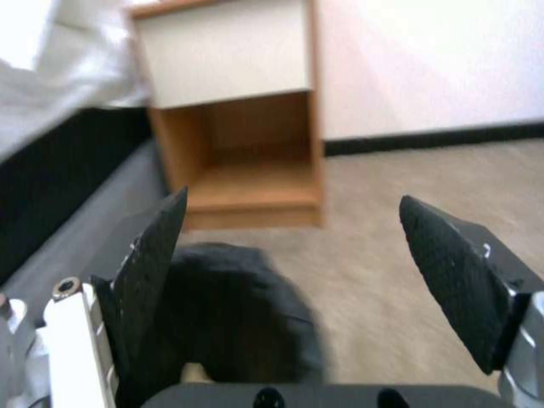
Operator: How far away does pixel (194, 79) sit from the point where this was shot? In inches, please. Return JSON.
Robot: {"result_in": 24.3}
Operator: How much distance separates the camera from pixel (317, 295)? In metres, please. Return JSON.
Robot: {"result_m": 0.583}
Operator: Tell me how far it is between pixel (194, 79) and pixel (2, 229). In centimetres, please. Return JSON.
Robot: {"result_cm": 39.3}
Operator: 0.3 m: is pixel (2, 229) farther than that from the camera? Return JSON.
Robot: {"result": true}
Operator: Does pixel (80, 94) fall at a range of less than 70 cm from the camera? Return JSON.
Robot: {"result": true}
